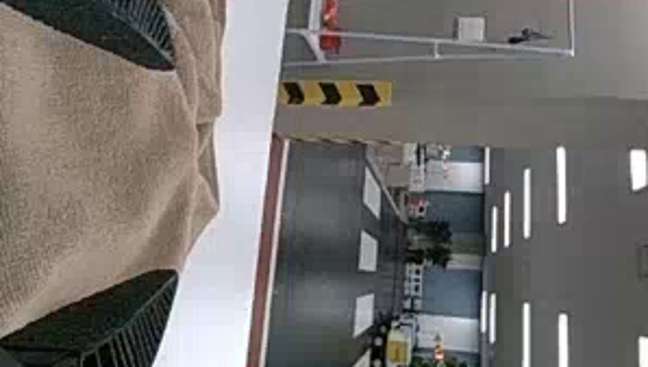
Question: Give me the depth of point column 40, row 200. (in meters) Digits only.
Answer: 0.25

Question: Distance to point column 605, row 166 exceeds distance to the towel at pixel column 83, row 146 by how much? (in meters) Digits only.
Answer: 4.27

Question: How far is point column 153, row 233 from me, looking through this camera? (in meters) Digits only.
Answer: 0.32

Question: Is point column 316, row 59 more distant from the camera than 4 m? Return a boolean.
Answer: False

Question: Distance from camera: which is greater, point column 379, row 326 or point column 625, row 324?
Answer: point column 379, row 326

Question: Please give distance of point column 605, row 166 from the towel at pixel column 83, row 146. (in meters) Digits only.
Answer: 5.20

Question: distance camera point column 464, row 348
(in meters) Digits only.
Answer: 14.93

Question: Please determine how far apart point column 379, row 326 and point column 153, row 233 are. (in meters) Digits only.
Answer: 9.46

